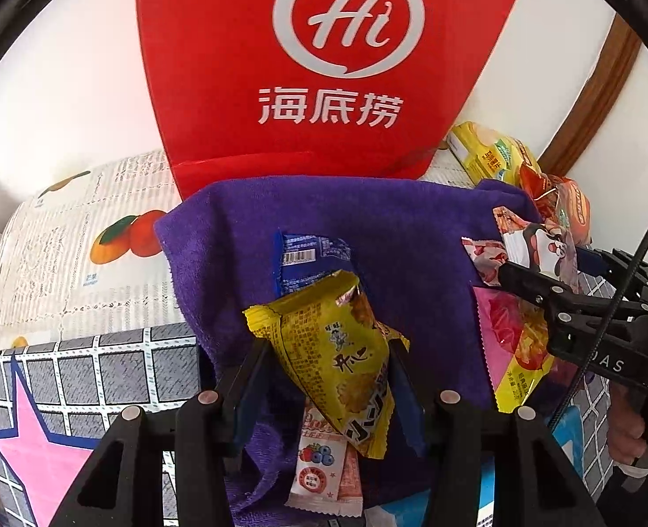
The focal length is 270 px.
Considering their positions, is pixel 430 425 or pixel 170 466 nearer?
pixel 430 425

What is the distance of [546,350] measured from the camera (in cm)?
12.8

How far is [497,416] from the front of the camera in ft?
0.206

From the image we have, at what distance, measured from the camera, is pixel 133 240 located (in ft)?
0.593

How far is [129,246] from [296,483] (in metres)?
0.203

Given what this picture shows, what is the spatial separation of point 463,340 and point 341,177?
15.1 centimetres

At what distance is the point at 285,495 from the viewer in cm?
9.2

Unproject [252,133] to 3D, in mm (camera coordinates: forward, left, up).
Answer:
(160, 47, 86)

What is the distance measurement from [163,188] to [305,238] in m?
0.151

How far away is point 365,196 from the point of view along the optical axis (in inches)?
7.91

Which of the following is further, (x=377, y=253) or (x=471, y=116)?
(x=471, y=116)

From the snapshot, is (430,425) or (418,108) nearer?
(430,425)

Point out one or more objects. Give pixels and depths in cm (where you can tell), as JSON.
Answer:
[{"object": "blue packet", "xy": [310, 255], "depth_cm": 17.5}, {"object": "pink star", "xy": [44, 445]}, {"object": "red Haidilao bag", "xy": [332, 56], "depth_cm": 12.1}, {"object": "yellow snack packet", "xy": [336, 357], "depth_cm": 10.0}, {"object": "fruit-print cloth", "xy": [80, 251]}, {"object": "purple towel", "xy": [403, 216], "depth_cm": 21.4}]

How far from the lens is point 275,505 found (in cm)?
8.6

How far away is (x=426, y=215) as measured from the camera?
21.9 centimetres

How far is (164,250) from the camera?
14.8 cm

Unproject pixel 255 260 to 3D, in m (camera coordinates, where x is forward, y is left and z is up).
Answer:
(0.178, 0.045, 0.002)

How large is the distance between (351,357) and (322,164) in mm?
148
